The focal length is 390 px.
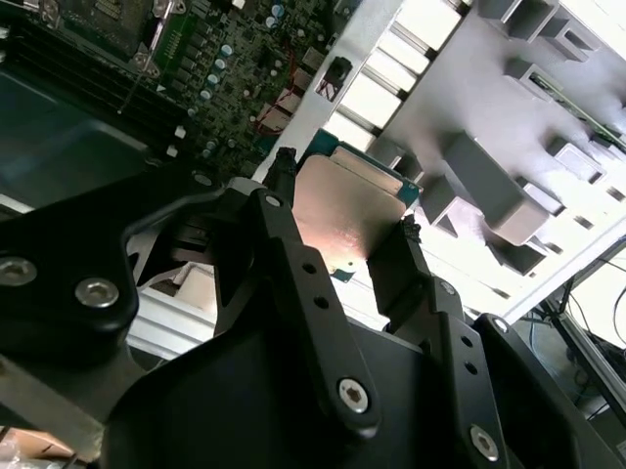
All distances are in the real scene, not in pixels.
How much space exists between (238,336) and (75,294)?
2.8cm

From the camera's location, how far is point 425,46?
0.327 metres

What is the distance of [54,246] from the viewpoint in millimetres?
67

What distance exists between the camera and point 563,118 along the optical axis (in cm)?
35.0

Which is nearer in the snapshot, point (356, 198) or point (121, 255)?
point (121, 255)

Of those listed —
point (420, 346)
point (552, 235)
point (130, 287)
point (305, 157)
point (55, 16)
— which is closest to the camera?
point (130, 287)

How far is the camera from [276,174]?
0.132 metres

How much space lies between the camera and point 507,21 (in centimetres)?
30.3

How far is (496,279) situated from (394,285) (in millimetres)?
380

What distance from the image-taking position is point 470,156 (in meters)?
0.332

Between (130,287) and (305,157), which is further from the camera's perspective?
(305,157)

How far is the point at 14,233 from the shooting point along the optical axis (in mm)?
65

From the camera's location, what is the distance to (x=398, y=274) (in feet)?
0.442

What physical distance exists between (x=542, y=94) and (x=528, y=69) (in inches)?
0.97

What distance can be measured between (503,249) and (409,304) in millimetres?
352

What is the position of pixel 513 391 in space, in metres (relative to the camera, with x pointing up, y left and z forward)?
(-0.040, -0.050, 0.096)

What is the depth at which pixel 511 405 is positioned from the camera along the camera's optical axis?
0.095 m

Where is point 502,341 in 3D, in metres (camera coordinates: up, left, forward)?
(-0.029, -0.051, 0.104)

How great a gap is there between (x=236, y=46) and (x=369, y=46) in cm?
17.3

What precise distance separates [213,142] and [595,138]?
35.1cm

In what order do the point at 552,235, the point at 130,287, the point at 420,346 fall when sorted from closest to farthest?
the point at 130,287, the point at 420,346, the point at 552,235

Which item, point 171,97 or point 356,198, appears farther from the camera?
point 171,97

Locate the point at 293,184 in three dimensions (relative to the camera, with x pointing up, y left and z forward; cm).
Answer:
(1.6, 0.6, 13.0)
